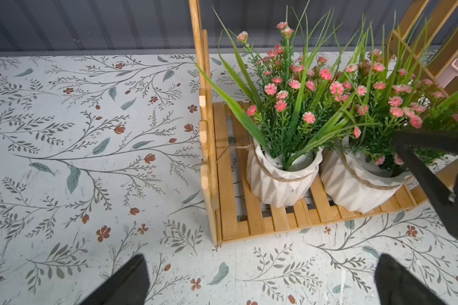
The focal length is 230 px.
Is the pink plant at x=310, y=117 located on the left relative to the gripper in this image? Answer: no
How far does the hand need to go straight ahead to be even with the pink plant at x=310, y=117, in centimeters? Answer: 13.3 centimeters
